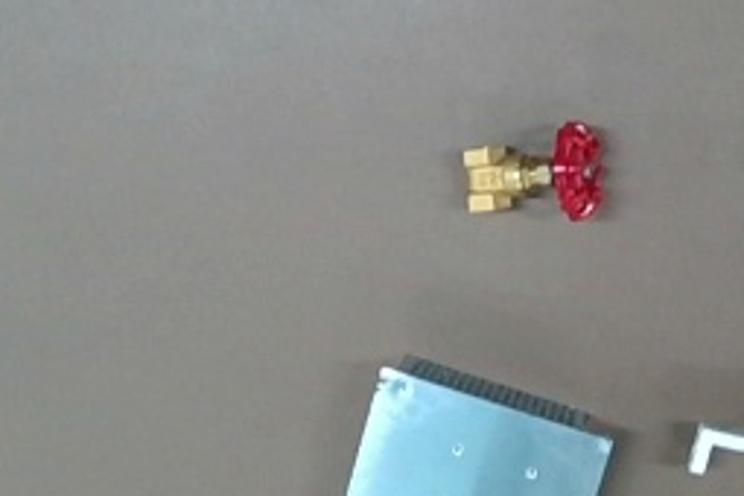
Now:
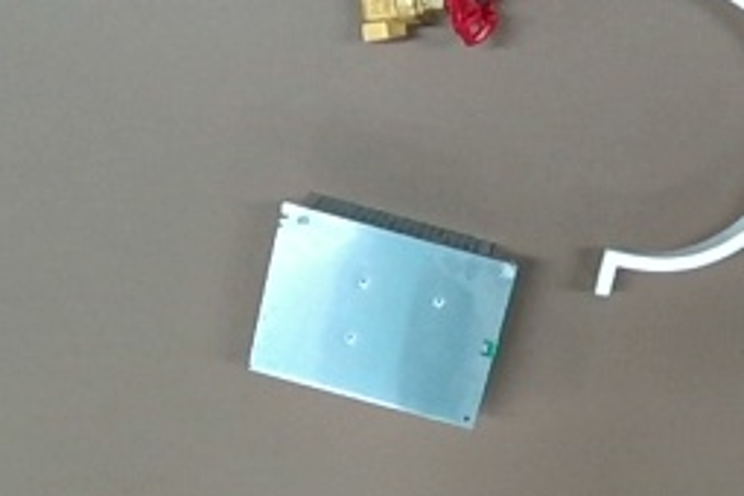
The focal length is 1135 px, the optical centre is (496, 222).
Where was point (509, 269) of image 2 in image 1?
[604, 444]
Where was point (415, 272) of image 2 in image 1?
[509, 443]
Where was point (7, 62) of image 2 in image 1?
[120, 215]
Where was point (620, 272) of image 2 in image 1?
[715, 451]
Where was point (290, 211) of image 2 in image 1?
[388, 376]
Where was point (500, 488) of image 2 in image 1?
out of view
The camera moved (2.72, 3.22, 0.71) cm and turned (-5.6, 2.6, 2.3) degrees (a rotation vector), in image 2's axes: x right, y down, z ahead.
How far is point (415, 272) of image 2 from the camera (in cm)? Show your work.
Match in image 1: (509, 443)
Lens distortion: small
With the camera's turn undone = (509, 443) rotated by (5.6, -2.6, -2.3) degrees = (464, 330)
Shift in y = 330 − 272 = 58 px
Pixels from centre = 330 − 222 = 108 px
Depth = (focal length × move down − pixels from centre × move ahead) / shift = (1135 × 3.22 − 108 × 0.71) / 58 = (3654.7 − 76.68) / 58 = 3578.02 / 58 = 61.7 cm
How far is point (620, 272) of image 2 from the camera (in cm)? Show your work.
Match in image 1: (715, 451)
Lens distortion: small
With the camera's turn undone = (715, 451) rotated by (5.6, -2.6, -2.3) degrees = (666, 328)
Shift in y = 328 − 272 = 56 px
Pixels from centre = 328 − 222 = 106 px
Depth = (focal length × move down − pixels from centre × move ahead) / shift = (1135 × 3.22 − 106 × 0.71) / 56 = (3654.7 − 75.26) / 56 = 3579.44 / 56 = 63.9 cm
